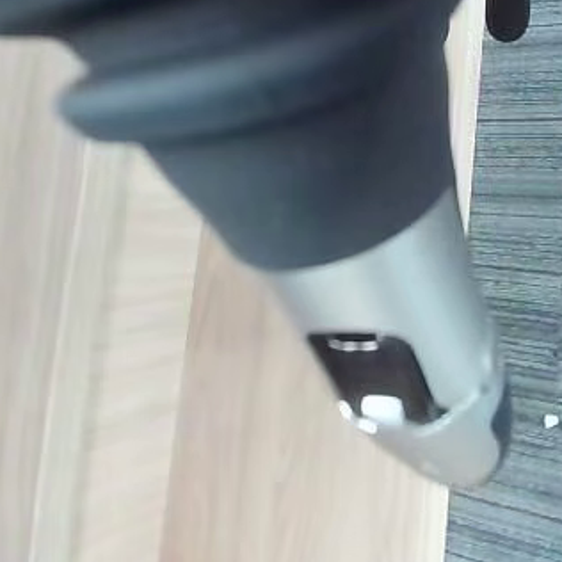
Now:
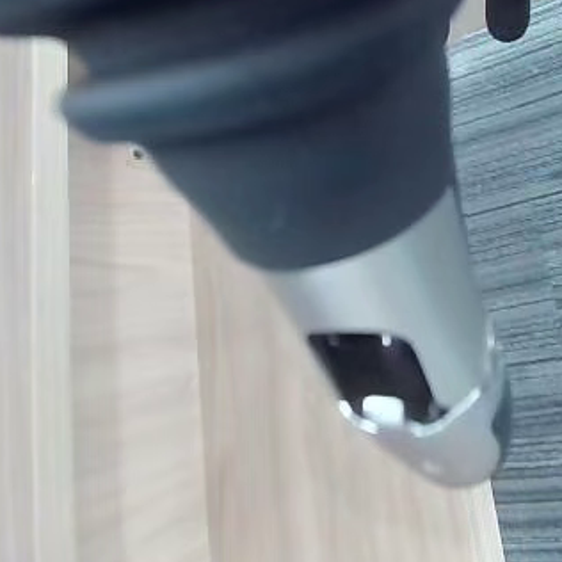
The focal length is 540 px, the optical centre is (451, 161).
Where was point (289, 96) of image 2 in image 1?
on the gripper
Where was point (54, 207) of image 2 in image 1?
out of view
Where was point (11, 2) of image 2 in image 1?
on the gripper
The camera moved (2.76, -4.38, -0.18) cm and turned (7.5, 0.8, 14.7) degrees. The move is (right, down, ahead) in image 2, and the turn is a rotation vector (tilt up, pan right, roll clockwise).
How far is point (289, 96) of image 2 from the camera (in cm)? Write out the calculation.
Same point in image 1: it moves with the camera, so can't triangulate
Depth ≈ 5.7 cm
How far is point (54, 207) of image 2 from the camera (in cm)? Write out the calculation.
Same point in image 1: out of view, so can't triangulate
Depth ≈ 27.3 cm
